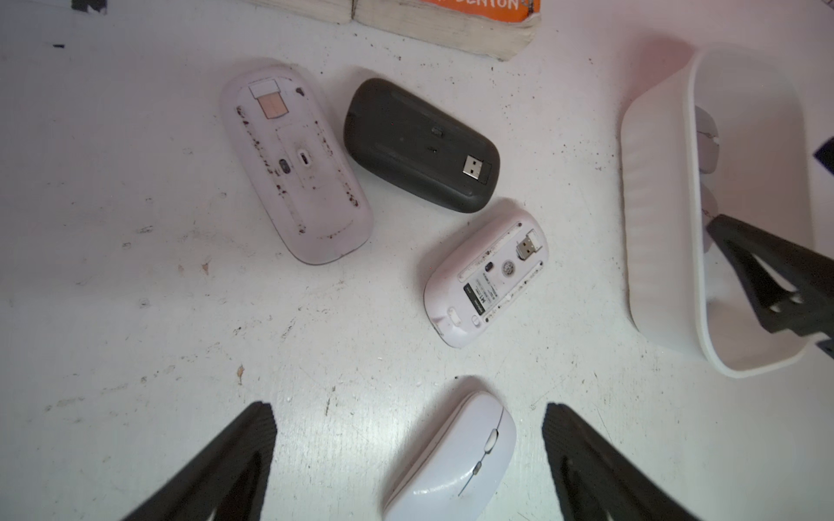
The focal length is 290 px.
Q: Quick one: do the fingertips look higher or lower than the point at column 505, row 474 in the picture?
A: In the picture, the fingertips appear higher than the point at column 505, row 474.
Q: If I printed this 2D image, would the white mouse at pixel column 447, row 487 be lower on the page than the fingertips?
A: Yes.
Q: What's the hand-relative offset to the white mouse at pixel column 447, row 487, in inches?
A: Go 0.8 inches right, 4.9 inches down and 1.7 inches forward.
